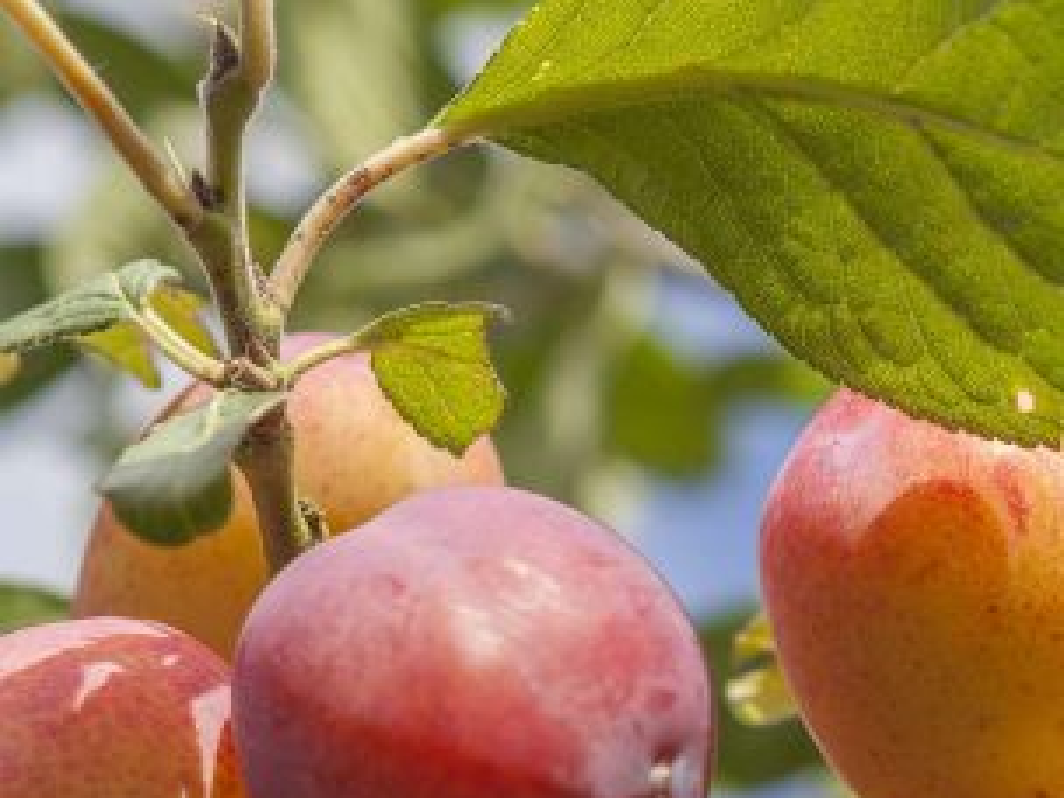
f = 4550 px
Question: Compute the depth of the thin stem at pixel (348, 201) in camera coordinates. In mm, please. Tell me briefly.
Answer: 409 millimetres, roughly.

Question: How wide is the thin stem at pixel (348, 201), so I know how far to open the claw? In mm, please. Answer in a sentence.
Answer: That'd be about 3 millimetres.

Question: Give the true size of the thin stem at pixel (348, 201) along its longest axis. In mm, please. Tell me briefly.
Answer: Probably 20 millimetres.

